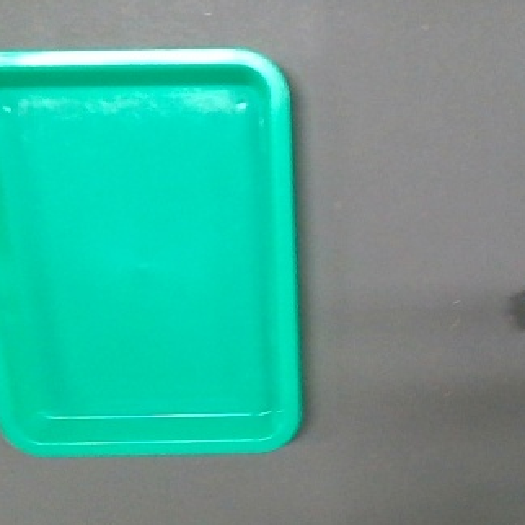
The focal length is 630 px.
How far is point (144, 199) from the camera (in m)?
0.523
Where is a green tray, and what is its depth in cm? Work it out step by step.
Position in the image: (121, 180)
Opposite edges: (113, 51), (125, 454)
Size in pixels = √((125 − 113)² + (454 − 51)²) = 403 px
Physical size ≈ 33.0 cm
Distance = focal length × physical size / size in pixels = 630 × 33.0 / 403 = 51.6 cm
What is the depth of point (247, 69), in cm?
47.5
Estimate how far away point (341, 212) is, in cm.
52.9
